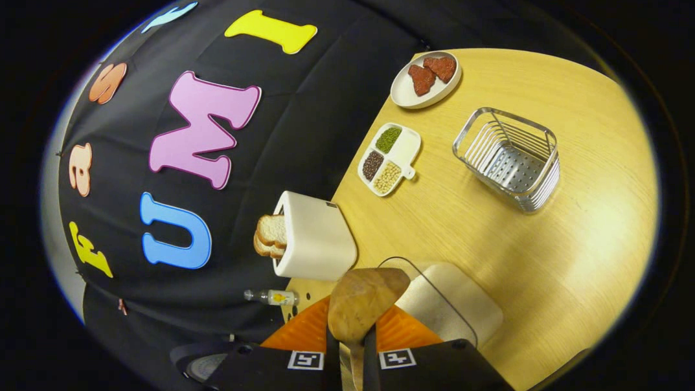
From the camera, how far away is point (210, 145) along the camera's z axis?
1.702 feet

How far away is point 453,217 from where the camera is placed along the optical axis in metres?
0.281

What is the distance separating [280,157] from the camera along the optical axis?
2.045 feet

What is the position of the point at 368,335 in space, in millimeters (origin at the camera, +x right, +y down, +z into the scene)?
(10, 78, 80)

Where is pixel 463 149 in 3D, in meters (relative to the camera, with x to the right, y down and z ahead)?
(0.188, -0.086, 0.291)

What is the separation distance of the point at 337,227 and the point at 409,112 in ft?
1.156

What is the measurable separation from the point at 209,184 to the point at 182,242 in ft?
0.956

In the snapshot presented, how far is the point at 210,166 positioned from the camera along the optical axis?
541 mm

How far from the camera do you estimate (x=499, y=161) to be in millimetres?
224

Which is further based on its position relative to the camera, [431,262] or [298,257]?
[298,257]

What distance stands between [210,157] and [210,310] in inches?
33.69

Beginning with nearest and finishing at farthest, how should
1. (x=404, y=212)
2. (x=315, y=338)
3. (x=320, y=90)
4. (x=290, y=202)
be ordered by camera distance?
(x=315, y=338), (x=404, y=212), (x=290, y=202), (x=320, y=90)

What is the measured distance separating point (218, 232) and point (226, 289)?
33.8 cm

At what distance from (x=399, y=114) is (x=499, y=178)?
0.329 meters

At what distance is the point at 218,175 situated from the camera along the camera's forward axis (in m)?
0.561

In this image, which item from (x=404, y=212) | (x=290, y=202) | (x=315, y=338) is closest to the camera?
(x=315, y=338)

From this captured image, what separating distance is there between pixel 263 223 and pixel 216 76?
54.5 cm

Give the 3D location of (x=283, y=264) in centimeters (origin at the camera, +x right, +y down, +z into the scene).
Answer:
(-12.9, 15.5, 37.8)

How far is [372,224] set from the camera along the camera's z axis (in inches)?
17.39

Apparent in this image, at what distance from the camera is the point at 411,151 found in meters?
0.382

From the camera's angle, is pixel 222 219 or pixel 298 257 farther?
pixel 222 219

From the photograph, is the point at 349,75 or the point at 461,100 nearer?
the point at 461,100

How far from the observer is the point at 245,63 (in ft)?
1.507
